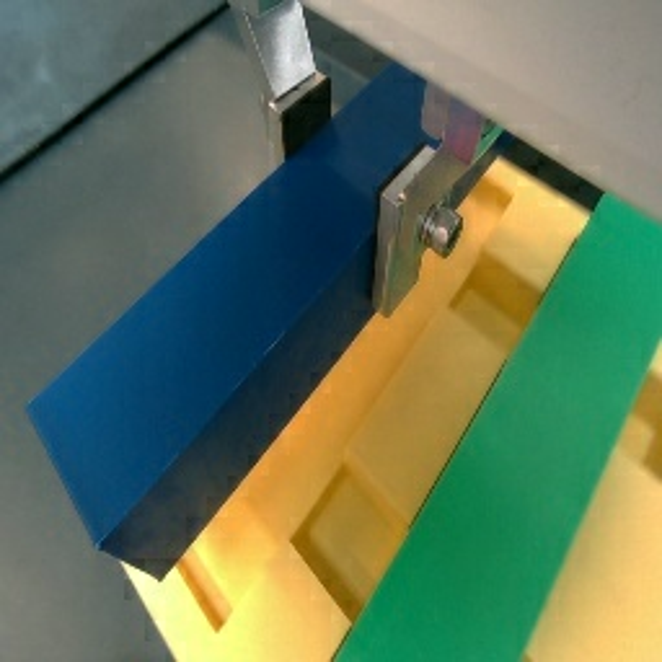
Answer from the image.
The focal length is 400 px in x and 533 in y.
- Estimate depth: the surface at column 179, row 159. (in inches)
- 12.7 inches
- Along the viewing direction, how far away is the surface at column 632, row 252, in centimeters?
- 15.6 centimeters
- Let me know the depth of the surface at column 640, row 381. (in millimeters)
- 134 millimeters
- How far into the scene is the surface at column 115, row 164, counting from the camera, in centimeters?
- 32.5 centimeters
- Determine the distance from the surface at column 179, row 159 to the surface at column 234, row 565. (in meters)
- 0.253 meters
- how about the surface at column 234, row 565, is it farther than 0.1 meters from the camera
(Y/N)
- Y
